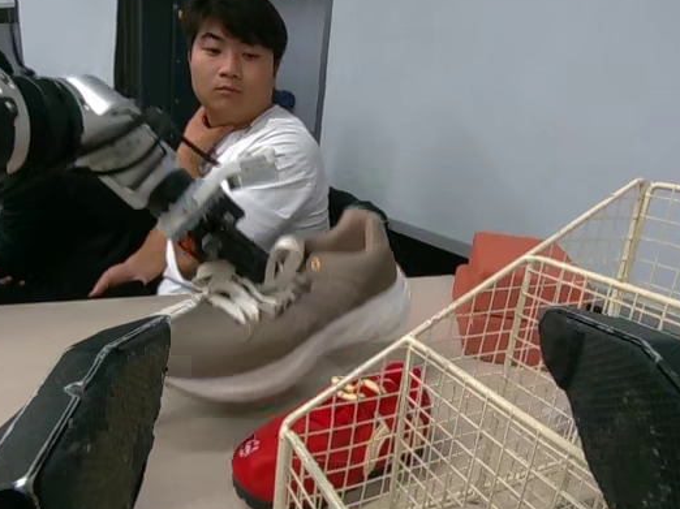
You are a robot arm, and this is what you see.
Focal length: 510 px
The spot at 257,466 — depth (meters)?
0.301 meters
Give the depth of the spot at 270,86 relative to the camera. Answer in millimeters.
935 millimeters
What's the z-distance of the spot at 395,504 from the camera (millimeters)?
303 millimeters
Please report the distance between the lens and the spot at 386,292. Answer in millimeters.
443 millimeters
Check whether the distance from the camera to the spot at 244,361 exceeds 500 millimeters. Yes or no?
No
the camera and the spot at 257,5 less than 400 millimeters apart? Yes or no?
No
